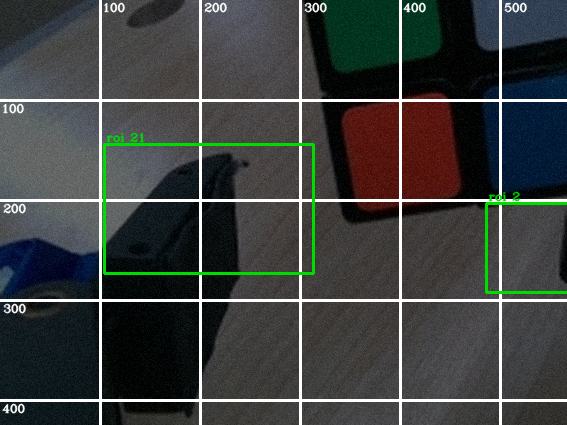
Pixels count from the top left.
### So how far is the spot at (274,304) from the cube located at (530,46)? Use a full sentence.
Going straight from the spot at (274,304) to the cube located at (530,46) covers 0.15m.

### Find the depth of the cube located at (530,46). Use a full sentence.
The depth of the cube located at (530,46) is 0.08m.

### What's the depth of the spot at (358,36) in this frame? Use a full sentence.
The camera is separated from the spot at (358,36) by 0.08m.

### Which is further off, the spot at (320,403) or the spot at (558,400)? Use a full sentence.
Comparing the spot at (320,403) with the spot at (558,400), the object at greater depth is the spot at (320,403).

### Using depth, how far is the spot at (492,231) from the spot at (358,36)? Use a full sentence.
The segment joining the spot at (492,231) and the spot at (358,36) has a length of 0.13m.

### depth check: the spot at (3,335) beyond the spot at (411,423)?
Nope

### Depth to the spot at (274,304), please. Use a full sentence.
The distance between the lens and the spot at (274,304) is 0.20m.

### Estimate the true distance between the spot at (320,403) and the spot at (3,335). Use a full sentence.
The distance from the spot at (320,403) to the spot at (3,335) is 0.12m.

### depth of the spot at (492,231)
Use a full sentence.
In this image, the depth of the spot at (492,231) is roughly 0.19m.

